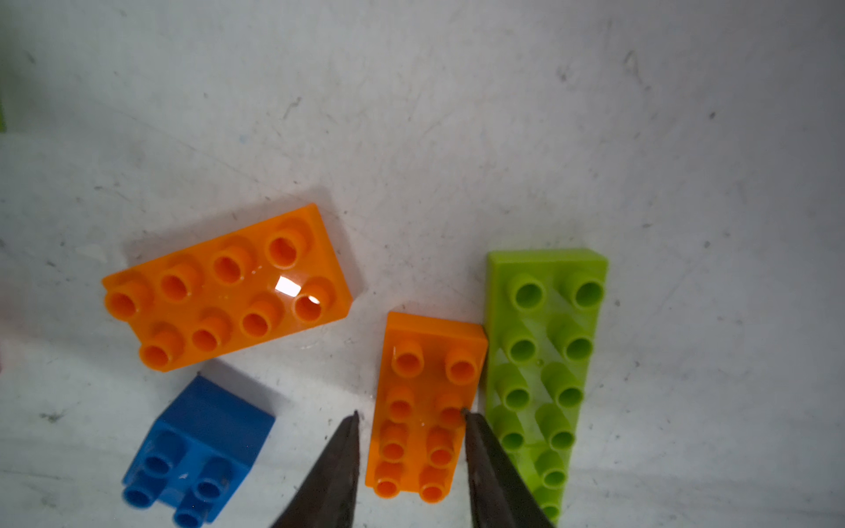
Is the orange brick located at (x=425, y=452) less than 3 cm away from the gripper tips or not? yes
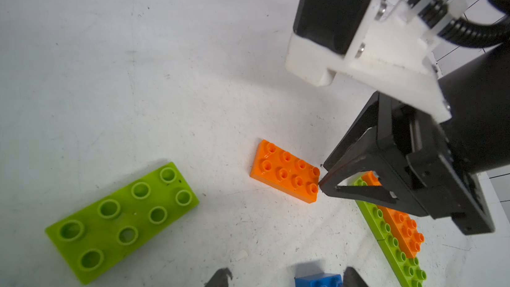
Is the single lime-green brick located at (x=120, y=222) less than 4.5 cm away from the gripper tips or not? no
